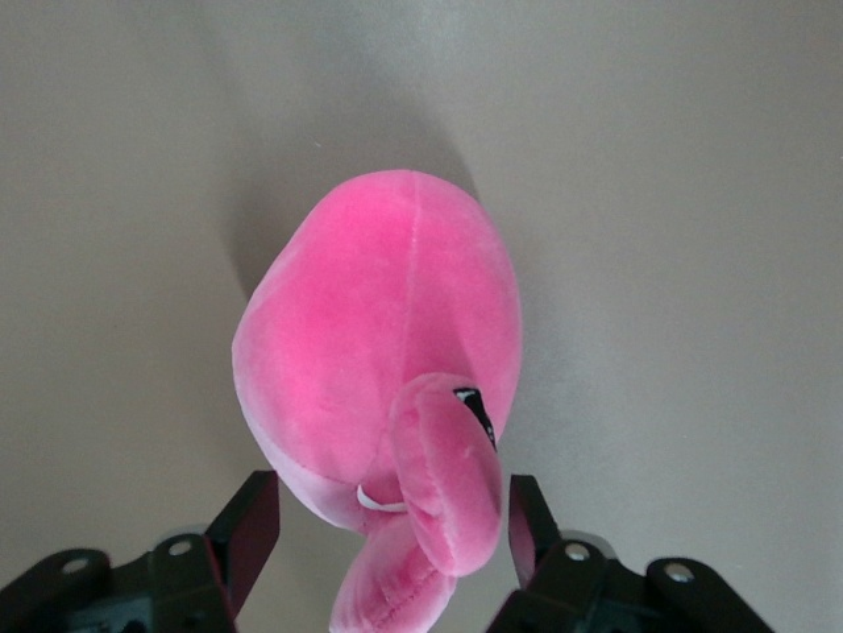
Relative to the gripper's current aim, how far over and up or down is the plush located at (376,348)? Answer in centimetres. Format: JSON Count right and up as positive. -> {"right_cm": -0.7, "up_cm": 5.1}
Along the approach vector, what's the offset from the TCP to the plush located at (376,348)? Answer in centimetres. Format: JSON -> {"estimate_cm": 2.3}
